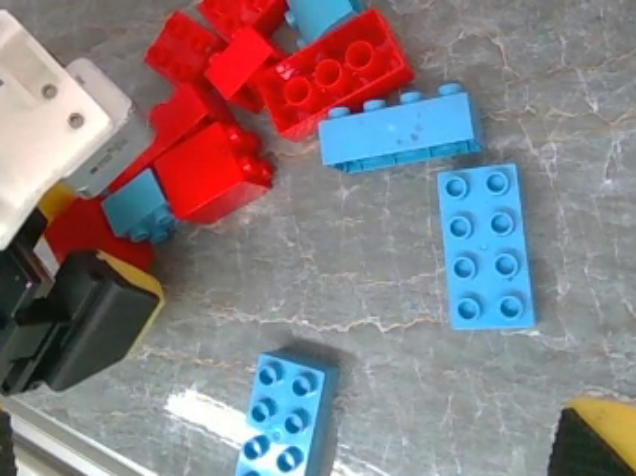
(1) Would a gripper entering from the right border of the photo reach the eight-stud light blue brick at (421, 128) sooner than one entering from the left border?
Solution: yes
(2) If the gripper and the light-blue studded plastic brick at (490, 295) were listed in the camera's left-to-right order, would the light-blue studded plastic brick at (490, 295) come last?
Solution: yes
